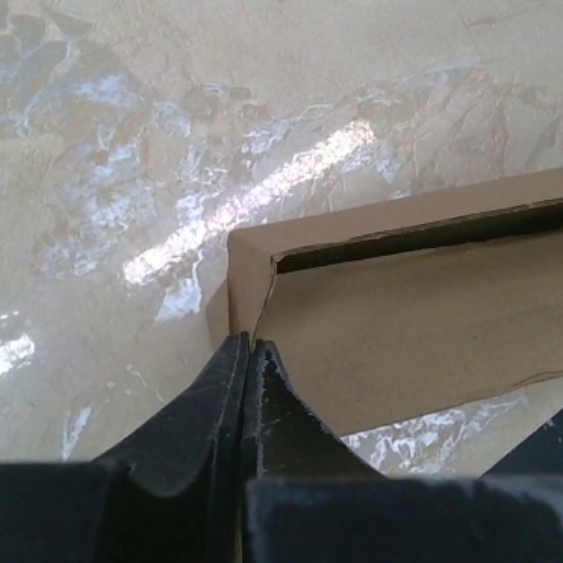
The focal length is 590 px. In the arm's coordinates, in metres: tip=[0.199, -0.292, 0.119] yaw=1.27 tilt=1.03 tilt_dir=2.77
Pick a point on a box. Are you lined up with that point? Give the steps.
Box: pixel (413, 306)
Spot straight below the gripper: (232, 358)
Error right in the picture ≈ 0.054 m
Error up in the picture ≈ 0.016 m
Picture right, in the arm's axes = (cos(yaw), sin(yaw)) = (cos(1.27), sin(1.27)) = (0.296, 0.955)
Picture up, in the arm's axes = (-sin(yaw), cos(yaw)) = (-0.955, 0.296)
Move = error right × picture right + error up × picture up = 0.054 × (0.296, 0.955) + 0.016 × (-0.955, 0.296) = (0.001, 0.056) m
New position = tip + move = (0.199, -0.292) + (0.001, 0.056) = (0.200, -0.236) m
Length of the move = √(0.001² + 0.056²) = 0.056 m
Lined up (within 0.02 m)? 0.056 ≥ 0.02, so no
